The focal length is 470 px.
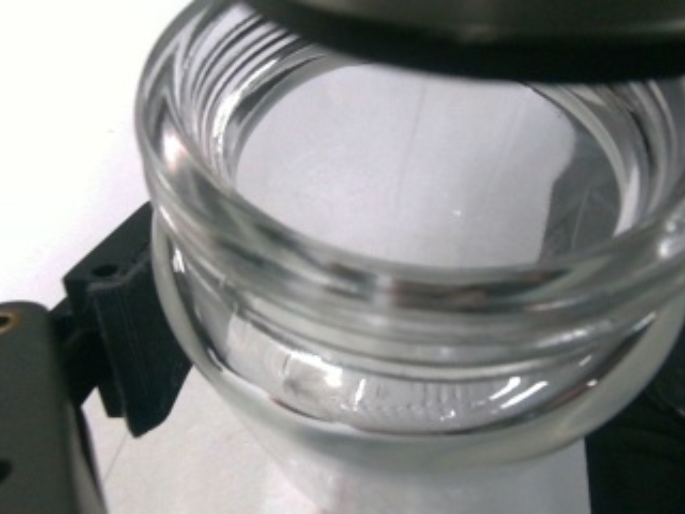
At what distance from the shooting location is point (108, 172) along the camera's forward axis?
28.9cm

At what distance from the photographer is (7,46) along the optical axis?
14.12 inches

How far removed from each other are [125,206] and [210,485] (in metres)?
0.163

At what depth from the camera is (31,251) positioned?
0.831ft

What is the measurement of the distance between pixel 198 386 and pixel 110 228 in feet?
0.359

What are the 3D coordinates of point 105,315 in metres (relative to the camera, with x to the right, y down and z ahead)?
(-0.038, 0.009, 0.077)

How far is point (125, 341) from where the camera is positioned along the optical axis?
7.9cm

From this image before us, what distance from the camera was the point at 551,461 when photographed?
206 millimetres

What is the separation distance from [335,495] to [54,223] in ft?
0.682

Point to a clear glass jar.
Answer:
[431, 322]

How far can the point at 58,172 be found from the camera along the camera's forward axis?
0.287 m

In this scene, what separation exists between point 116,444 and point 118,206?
13.5cm

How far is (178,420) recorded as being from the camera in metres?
0.207

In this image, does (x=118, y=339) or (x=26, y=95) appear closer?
(x=118, y=339)

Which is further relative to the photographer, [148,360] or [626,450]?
[626,450]

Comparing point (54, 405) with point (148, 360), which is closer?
point (54, 405)

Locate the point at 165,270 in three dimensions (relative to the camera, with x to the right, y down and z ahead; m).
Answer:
(-0.031, 0.002, 0.084)

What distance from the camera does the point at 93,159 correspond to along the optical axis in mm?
295
